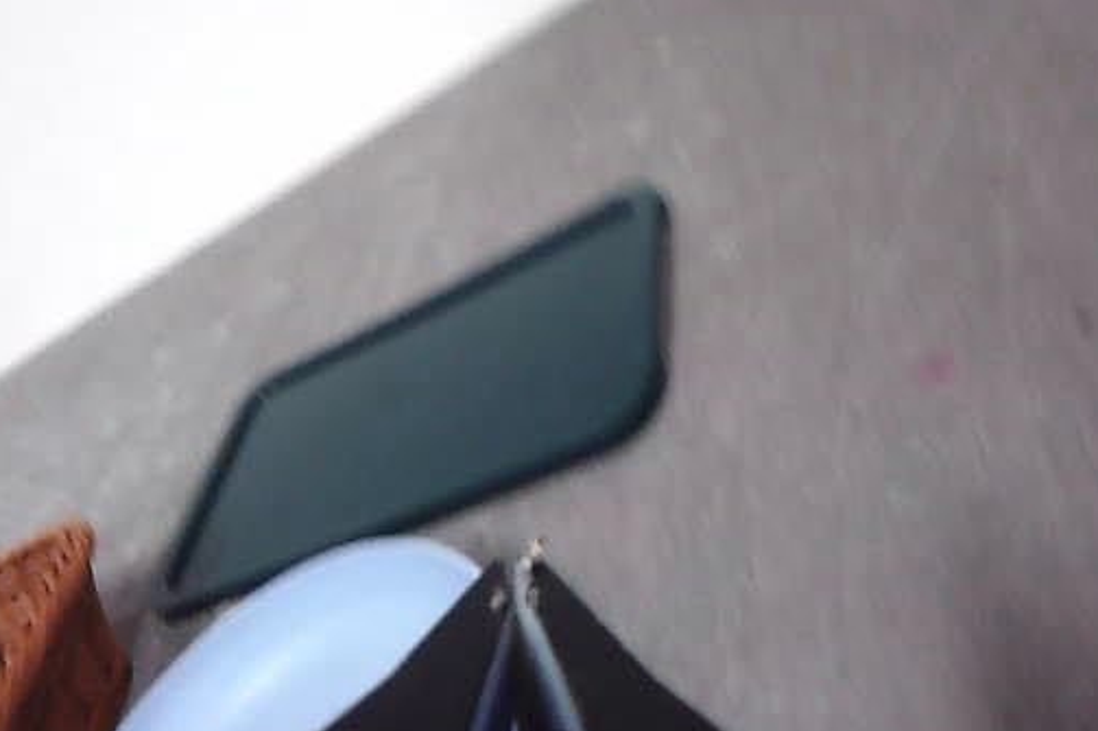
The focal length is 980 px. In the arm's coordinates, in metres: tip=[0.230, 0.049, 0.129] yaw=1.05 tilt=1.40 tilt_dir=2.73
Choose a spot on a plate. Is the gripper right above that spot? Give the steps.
Plate: pixel (293, 673)
Spot straight below the gripper: below the picture
Gap right in the picture ≈ -0.169 m
Gap up in the picture ≈ 0.159 m
Picture right, in the arm's axes = (cos(yaw), sin(yaw)) = (cos(1.05), sin(1.05)) = (0.498, 0.867)
Picture up, in the arm's axes = (-sin(yaw), cos(yaw)) = (-0.867, 0.498)
Move = gap right × picture right + gap up × picture up = -0.169 × (0.498, 0.867) + 0.159 × (-0.867, 0.498) = (-0.222, -0.067) m
Target = tip + move = (0.230, 0.049) + (-0.222, -0.067) = (0.008, -0.018) m
Distance to move = √((-0.222)² + (-0.067)²) = 0.232 m
Lined up (within 0.02 m)? 0.232 ≥ 0.02, so no
